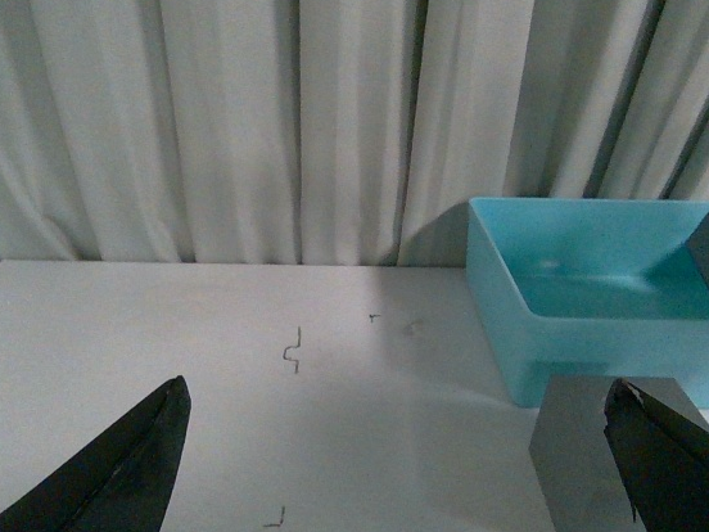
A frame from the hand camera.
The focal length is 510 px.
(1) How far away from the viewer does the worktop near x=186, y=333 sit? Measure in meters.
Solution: 0.526 meters
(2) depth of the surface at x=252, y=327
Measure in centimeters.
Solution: 53.7 centimeters
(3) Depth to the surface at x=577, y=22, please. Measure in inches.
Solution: 19.9 inches
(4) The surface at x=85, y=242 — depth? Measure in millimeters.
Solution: 636 millimeters
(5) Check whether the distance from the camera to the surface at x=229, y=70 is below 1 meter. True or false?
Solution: true
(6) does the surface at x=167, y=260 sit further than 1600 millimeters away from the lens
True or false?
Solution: false
